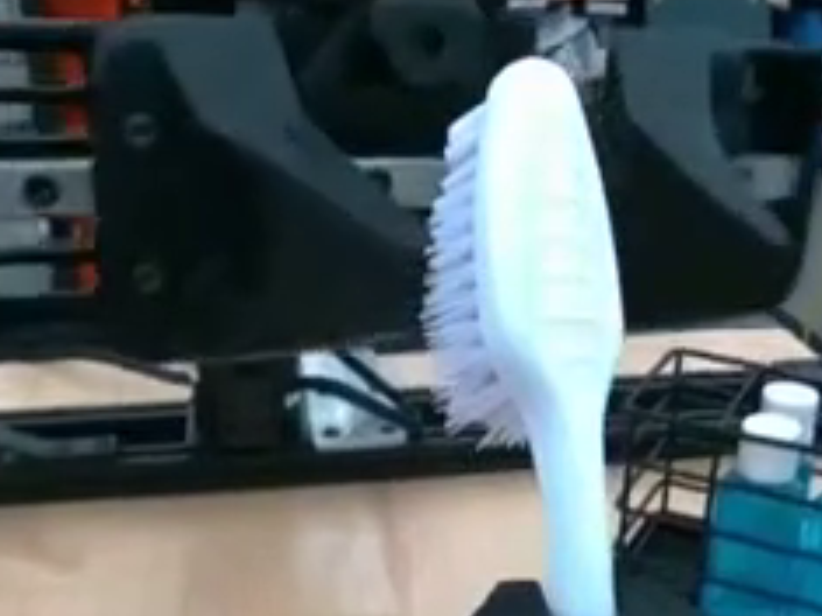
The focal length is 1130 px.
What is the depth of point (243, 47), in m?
0.191
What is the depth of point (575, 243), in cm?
11.3
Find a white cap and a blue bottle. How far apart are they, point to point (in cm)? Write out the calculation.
White cap: at (774, 439), depth ~ 43.1 cm
Blue bottle: at (757, 509), depth ~ 44.3 cm
Offset across the image ~ 2.8 cm
Depth offset = 44.3 - 43.1 = 1.2 cm
Distance = sqrt(offset across the image**2 + depth offset**2) = sqrt(2.8**2 + 1.2**2) = 3.0 cm
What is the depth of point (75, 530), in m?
0.550
